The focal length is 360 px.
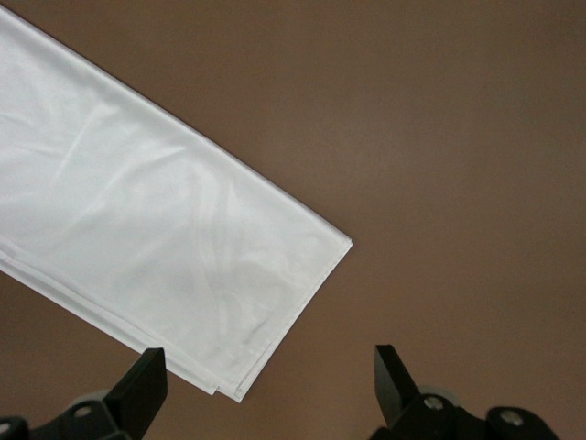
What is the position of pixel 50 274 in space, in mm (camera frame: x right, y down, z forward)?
(-397, 86, 570)

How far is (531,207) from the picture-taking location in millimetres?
580

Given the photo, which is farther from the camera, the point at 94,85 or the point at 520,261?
the point at 520,261

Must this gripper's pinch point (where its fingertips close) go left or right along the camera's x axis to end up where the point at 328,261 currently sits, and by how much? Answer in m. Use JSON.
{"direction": "right", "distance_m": 0.065}

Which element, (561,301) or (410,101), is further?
(561,301)

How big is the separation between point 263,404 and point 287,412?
4.4 centimetres

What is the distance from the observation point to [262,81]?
55.1 centimetres

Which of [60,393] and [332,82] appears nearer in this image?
[332,82]

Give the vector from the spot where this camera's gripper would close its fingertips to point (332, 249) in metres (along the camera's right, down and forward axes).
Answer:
(0.072, -0.014, 0.413)

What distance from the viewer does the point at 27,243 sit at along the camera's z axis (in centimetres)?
56.5

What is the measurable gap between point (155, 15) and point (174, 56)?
0.067m

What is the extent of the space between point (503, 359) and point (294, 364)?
0.362 meters

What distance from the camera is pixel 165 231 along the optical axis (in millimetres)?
570

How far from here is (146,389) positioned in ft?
0.419

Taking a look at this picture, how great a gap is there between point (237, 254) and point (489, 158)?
437 millimetres

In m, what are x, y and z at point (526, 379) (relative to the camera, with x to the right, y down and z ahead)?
(0.403, 0.277, 0.613)

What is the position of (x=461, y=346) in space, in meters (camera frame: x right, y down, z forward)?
(0.284, 0.213, 0.603)

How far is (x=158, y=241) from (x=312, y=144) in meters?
0.292

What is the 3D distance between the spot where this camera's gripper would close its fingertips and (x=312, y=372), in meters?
0.485

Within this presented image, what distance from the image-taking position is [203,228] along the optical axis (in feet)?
1.872

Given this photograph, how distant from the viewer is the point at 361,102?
55.7 cm

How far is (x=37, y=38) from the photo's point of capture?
20.96 inches

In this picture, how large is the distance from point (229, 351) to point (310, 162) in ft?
1.120

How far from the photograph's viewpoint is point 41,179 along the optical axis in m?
0.556

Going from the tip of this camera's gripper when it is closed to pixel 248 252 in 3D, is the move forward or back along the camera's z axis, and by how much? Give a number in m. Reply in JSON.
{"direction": "forward", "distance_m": 0.413}
